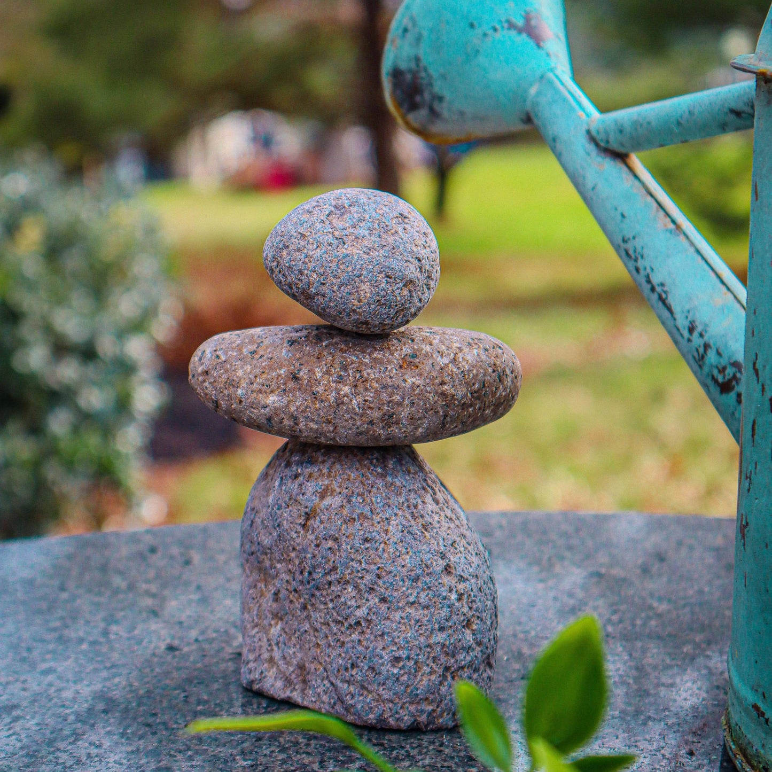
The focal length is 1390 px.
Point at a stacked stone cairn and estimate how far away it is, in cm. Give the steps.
Pixel: (360, 474)
Edge pixels: (344, 192), (375, 725)
Apparent span = √((375 − 344)² + (725 − 192)²) = 534 px
Actual span ≈ 24.2 cm
Depth = focal length × actual span / apparent span = 1390 × 24.2 / 534 = 63.0 cm
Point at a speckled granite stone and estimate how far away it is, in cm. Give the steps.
Pixel: (357, 383)
Edge pixels: (190, 378), (519, 385)
Apparent span = √((519 − 190)² + (385 − 378)²) = 329 px
Actual span ≈ 14.7 cm
Depth = focal length × actual span / apparent span = 1390 × 14.7 / 329 = 62.1 cm
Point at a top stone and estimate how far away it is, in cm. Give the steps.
Pixel: (355, 258)
Edge pixels: (265, 242), (438, 277)
Apparent span = √((438 − 265)² + (277 − 242)²) = 177 px
Actual span ≈ 7.8 cm
Depth = focal length × actual span / apparent span = 1390 × 7.8 / 177 = 61.3 cm
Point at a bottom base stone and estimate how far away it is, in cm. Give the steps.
Pixel: (362, 587)
Edge pixels: (290, 442), (431, 726)
Apparent span = √((431 − 290)² + (726 − 442)²) = 317 px
Actual span ≈ 14.6 cm
Depth = focal length × actual span / apparent span = 1390 × 14.6 / 317 = 64.0 cm
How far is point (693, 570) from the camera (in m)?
0.79
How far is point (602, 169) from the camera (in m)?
0.65
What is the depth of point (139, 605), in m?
0.75
